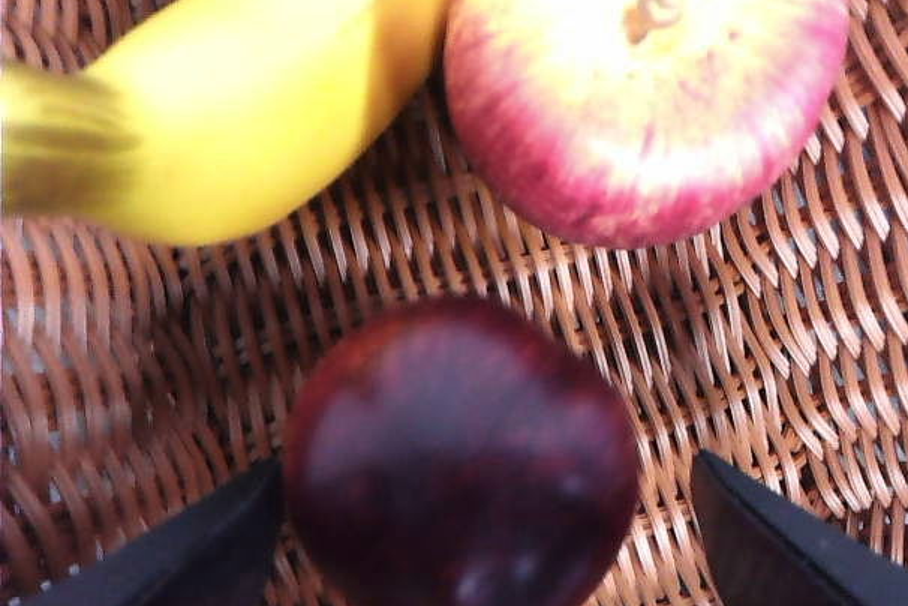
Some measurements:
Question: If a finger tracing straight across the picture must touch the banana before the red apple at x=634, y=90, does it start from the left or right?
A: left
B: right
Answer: A

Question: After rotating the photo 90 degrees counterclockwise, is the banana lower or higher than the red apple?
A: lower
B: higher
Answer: A

